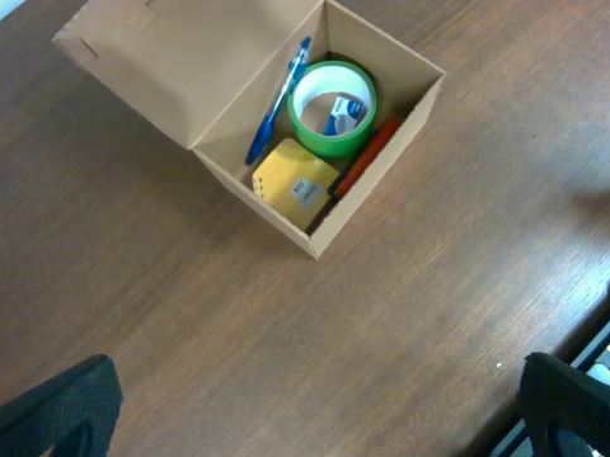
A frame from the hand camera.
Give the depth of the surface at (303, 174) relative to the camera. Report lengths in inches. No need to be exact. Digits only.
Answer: 17
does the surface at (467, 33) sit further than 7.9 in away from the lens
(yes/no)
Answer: yes
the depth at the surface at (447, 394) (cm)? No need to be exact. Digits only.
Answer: 39
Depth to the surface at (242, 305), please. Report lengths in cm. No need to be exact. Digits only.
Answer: 43
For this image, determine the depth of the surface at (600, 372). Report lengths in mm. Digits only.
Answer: 353
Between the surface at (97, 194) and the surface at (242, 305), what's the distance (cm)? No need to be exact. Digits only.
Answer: 21
